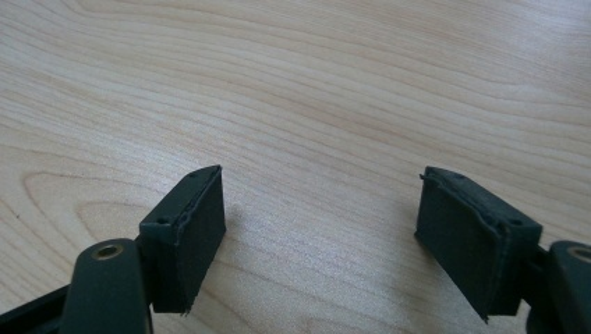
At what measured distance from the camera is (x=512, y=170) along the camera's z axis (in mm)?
115

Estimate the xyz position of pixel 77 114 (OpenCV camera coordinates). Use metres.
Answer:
(-0.095, -0.023, 0.131)

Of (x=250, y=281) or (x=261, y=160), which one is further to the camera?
(x=261, y=160)

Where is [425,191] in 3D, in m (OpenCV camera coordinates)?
(0.037, 0.007, 0.085)

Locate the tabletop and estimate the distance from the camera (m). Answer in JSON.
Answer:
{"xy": [314, 105], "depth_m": 0.132}

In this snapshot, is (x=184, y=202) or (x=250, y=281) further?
(x=250, y=281)

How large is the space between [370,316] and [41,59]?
0.613ft

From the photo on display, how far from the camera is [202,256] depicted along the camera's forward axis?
0.242 ft

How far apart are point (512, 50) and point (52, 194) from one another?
21.2 centimetres

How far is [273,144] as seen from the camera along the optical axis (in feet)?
0.402

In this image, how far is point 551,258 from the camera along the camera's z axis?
5.9 cm

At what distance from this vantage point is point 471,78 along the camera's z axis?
139 millimetres

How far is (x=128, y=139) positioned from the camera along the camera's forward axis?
0.407 ft

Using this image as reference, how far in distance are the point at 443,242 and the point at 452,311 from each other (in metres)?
0.029

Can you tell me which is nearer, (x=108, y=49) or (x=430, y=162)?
(x=430, y=162)

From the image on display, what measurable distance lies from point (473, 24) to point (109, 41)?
190mm

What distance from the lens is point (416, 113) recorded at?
130 mm

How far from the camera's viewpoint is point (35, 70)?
14.4cm
